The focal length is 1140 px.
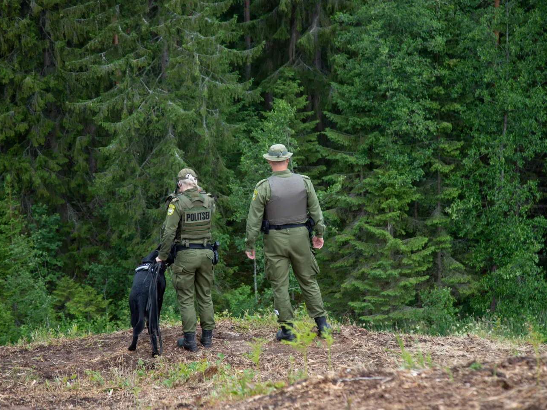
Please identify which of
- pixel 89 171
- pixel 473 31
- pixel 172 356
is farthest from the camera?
pixel 89 171

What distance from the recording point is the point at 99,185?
3458 cm

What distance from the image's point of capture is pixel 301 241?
12.3 meters

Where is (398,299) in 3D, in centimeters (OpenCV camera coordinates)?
(369, 280, 3388)

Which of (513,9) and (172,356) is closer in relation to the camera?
(172,356)

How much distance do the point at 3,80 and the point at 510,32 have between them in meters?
16.8

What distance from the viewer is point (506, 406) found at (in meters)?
6.27

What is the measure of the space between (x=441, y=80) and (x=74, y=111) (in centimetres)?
1245

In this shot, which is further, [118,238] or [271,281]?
[118,238]

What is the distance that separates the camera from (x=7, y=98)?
40103mm

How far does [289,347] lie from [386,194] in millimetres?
23378

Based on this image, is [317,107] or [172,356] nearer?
[172,356]

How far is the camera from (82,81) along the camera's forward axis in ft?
119

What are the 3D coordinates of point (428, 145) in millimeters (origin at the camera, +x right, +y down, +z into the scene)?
(4989, -1905, 36703)

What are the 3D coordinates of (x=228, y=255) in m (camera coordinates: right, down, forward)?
(-1.68, 1.90, 42.74)

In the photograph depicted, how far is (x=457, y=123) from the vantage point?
1491 inches

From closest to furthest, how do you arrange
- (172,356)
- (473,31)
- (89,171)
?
(172,356) < (473,31) < (89,171)

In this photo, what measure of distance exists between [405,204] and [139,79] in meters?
9.05

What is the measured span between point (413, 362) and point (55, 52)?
32579mm

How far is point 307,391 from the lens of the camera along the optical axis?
777 cm

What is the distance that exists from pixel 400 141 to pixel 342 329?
74.5 ft

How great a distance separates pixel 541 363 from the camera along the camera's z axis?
761 cm

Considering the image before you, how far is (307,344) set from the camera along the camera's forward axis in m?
9.64
